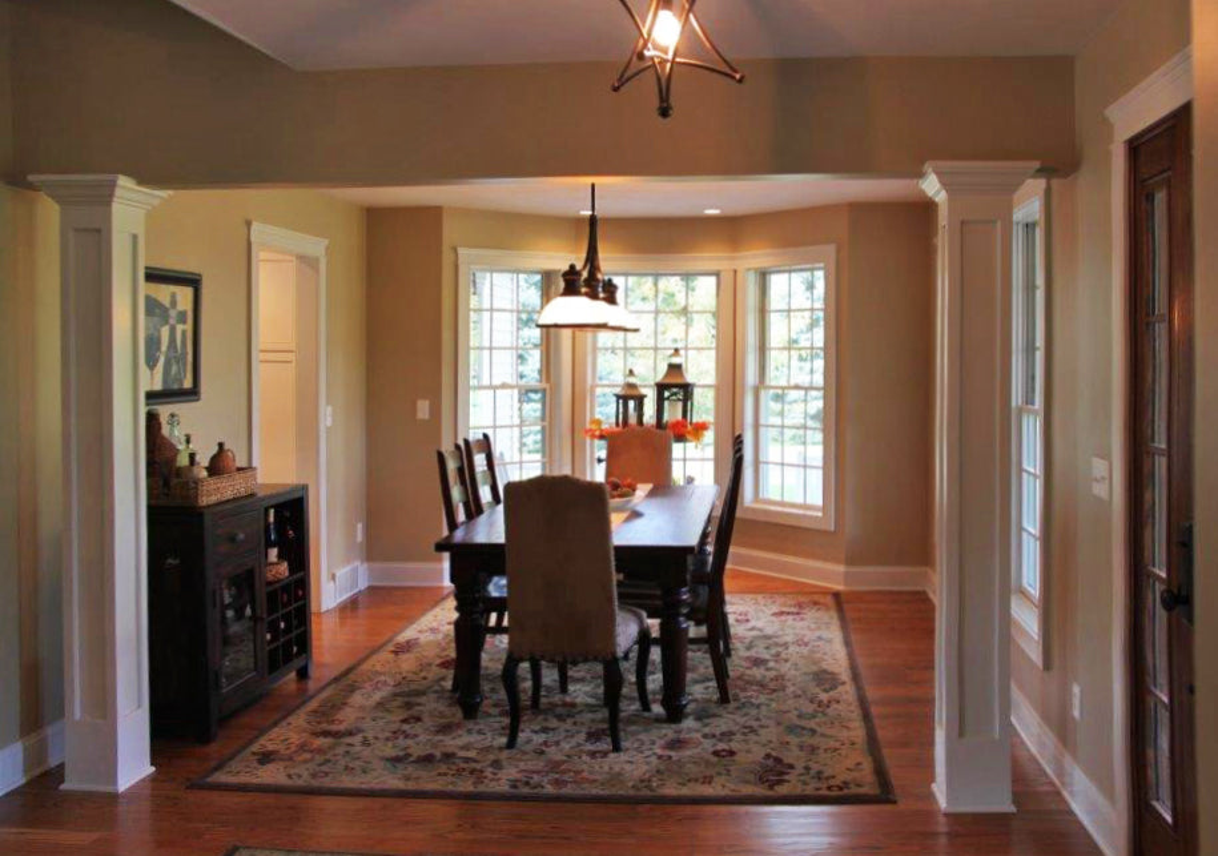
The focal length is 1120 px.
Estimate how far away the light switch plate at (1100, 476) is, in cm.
339.0
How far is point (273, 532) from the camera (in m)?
5.047
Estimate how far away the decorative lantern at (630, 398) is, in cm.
751.6
